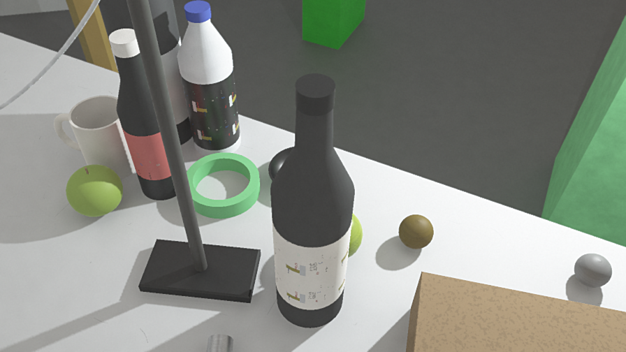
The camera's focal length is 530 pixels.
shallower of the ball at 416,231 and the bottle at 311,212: the bottle
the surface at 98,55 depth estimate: 183.3 centimetres
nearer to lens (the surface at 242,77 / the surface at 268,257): the surface at 268,257
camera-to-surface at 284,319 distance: 59.1 centimetres
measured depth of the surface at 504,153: 212.7 centimetres
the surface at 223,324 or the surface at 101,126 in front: the surface at 223,324
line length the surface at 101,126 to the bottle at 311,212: 43.0 centimetres
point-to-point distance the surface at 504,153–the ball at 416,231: 163.6 centimetres
